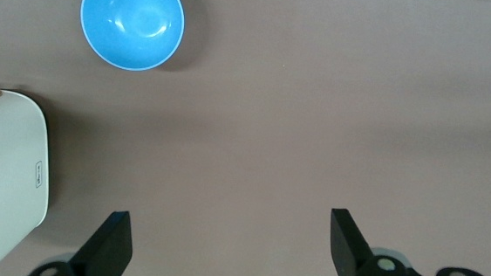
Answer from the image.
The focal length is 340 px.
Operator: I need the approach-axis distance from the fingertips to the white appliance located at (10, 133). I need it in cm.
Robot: 27.5 cm
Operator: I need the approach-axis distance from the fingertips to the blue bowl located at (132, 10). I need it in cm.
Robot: 33.1 cm
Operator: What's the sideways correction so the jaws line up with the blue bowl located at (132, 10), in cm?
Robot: left 16.4 cm
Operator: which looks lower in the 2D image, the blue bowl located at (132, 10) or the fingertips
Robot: the fingertips
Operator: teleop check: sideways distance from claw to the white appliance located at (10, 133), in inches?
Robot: left 12.2 in
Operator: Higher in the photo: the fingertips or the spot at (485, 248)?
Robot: the fingertips
